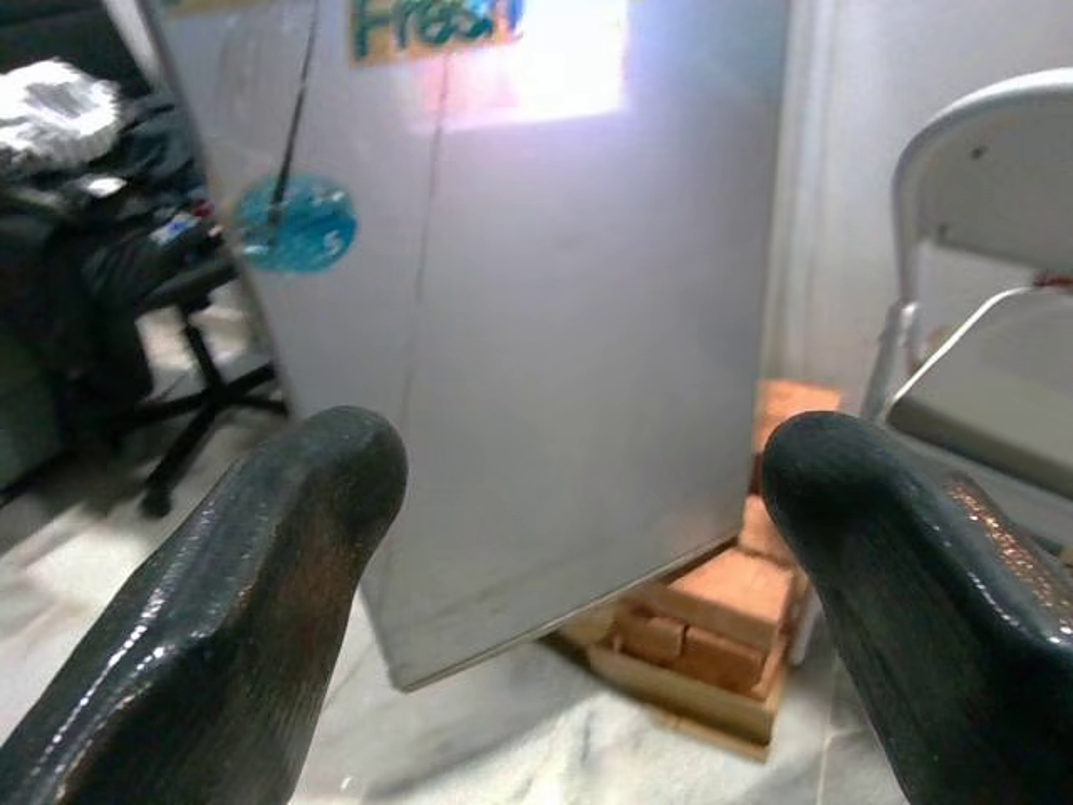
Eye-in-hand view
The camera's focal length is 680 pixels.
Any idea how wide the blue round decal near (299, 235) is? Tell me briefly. Maybe 73 millimeters.
